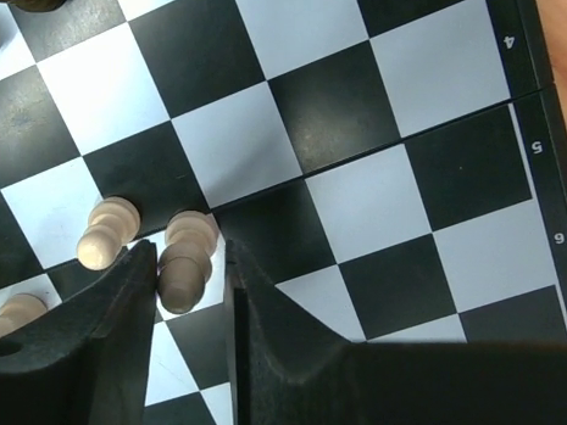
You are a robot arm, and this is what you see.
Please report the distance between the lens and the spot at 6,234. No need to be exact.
17 cm

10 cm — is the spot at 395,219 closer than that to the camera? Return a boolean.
false

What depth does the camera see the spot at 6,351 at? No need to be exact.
7 cm

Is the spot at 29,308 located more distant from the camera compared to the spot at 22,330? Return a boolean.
true

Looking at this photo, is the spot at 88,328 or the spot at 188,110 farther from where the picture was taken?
the spot at 188,110

